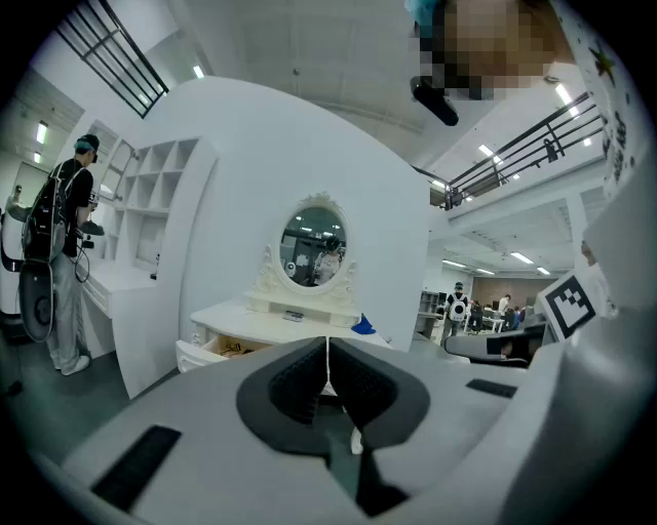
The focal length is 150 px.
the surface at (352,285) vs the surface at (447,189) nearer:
surface at (352,285)
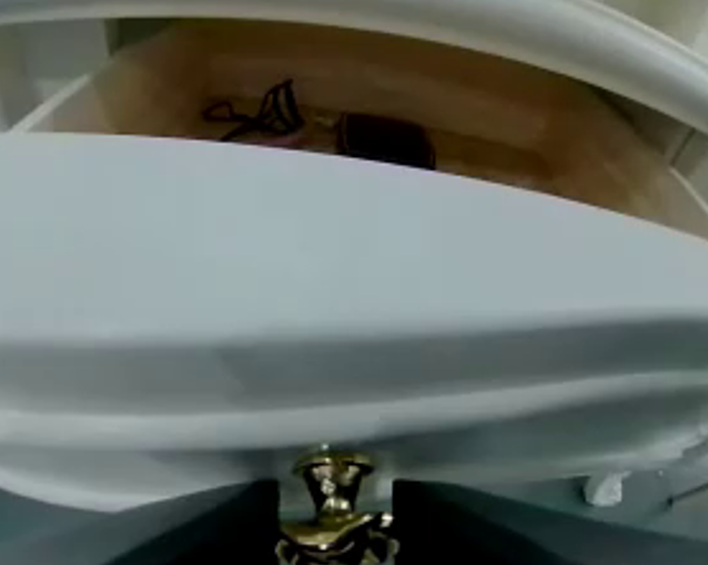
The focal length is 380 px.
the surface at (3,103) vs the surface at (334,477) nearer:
surface at (334,477)
